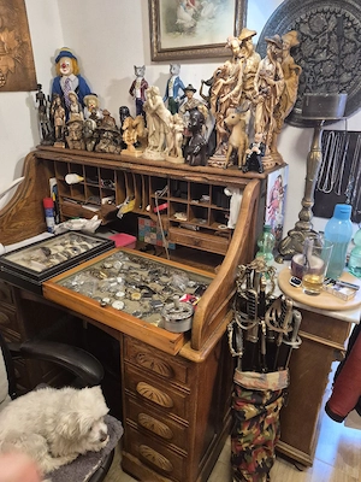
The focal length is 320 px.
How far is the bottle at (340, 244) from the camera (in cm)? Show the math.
Endpoints: (345, 203), (327, 278)
True size ~ 30.1 cm
Size in the image = sqrt((345 - 327)**2 + (278 - 203)**2) = 77 px
Depth = focal length * true size / size in the image = 320 * 30.1 / 77 = 125.1 cm
